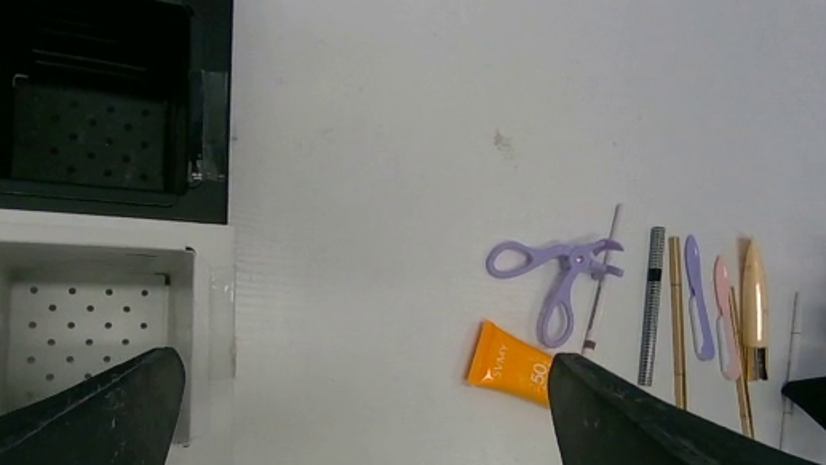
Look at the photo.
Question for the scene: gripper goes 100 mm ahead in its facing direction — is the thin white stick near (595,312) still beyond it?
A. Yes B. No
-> A
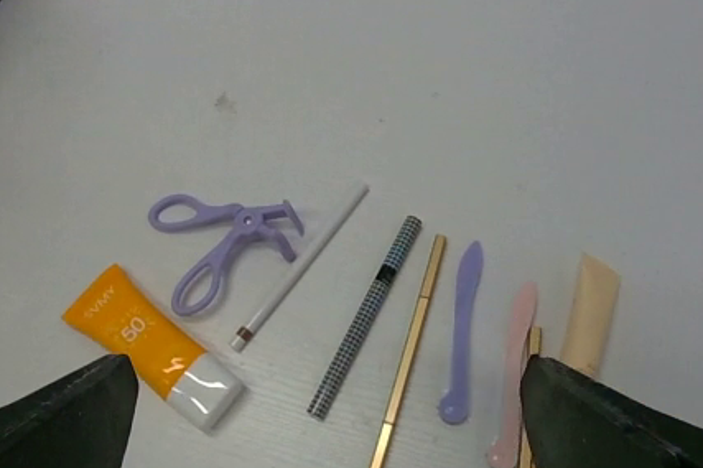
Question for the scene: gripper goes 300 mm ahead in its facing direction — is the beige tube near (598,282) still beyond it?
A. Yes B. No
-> B
